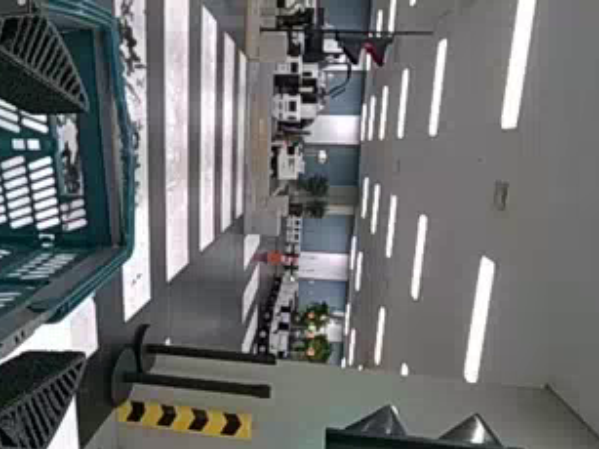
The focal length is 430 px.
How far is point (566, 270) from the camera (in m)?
2.68
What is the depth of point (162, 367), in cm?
310.0
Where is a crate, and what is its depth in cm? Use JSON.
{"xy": [12, 250], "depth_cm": 37.6}
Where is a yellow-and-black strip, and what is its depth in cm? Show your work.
Location: (178, 418)
Edge pixels: (119, 411), (251, 428)
Size in the image = √((251 - 119)² + (428 - 411)²) = 133 px
True size ≈ 77.8 cm
Distance = focal length · true size / size in the image = 430 · 77.8 / 133 = 251.5 cm
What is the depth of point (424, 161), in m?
6.28
